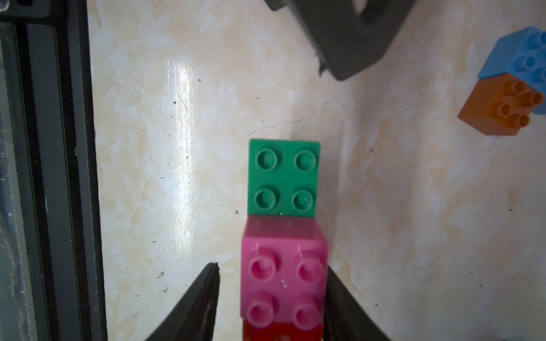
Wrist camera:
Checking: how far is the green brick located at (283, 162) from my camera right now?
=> Approximately 8 centimetres.
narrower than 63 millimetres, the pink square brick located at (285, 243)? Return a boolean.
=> true
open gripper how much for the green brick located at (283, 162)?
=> My estimate is 3 centimetres.
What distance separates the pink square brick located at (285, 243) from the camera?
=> 7 centimetres from the camera.
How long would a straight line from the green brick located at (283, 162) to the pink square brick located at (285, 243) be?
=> 3 centimetres
